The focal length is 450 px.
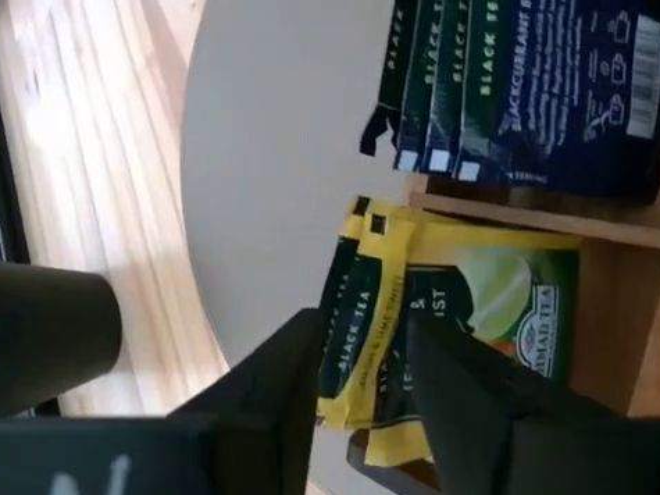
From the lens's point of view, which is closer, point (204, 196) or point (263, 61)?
point (263, 61)

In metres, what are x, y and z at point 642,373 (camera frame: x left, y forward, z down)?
(-0.075, 0.107, 0.030)

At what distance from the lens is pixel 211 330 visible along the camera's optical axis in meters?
0.271

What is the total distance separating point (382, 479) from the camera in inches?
4.98

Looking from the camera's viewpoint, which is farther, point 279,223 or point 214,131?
point 214,131

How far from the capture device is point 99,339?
0.316 meters

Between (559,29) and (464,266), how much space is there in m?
0.063

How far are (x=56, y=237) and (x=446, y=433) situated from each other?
409 mm

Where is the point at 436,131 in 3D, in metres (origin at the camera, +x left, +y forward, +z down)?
(-0.026, 0.109, -0.028)

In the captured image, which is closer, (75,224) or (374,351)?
(374,351)

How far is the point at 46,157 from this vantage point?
400 mm

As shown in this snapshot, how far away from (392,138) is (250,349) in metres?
0.174

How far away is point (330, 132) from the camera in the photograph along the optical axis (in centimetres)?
22.0

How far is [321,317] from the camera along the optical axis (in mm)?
110

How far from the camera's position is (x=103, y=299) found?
0.327 m

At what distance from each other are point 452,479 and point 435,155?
0.071m

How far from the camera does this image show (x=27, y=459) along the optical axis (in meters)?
0.034
